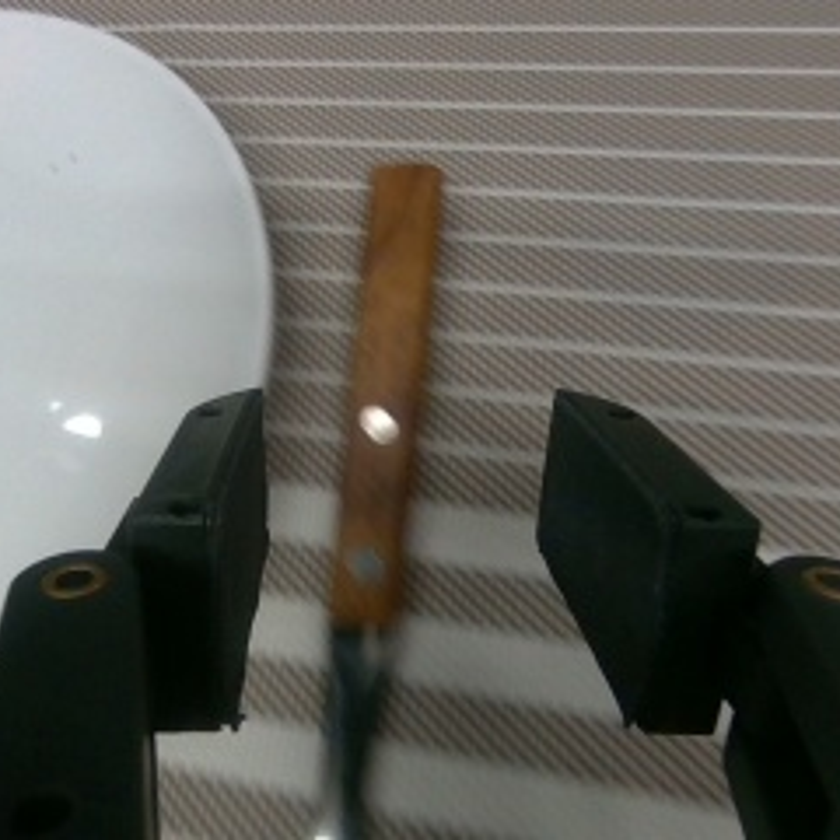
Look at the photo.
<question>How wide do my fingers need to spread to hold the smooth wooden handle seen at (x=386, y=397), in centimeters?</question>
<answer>1.5 cm</answer>
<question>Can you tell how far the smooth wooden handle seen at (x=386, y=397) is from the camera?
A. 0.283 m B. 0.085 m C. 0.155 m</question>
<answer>C</answer>
